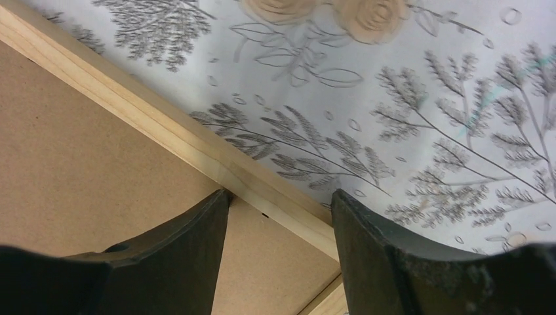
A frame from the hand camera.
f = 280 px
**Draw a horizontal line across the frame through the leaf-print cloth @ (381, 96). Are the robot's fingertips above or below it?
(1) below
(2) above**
1

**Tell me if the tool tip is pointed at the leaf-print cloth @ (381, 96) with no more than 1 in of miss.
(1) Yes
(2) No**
2

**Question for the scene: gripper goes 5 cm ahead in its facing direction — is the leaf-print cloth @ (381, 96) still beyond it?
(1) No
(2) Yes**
1

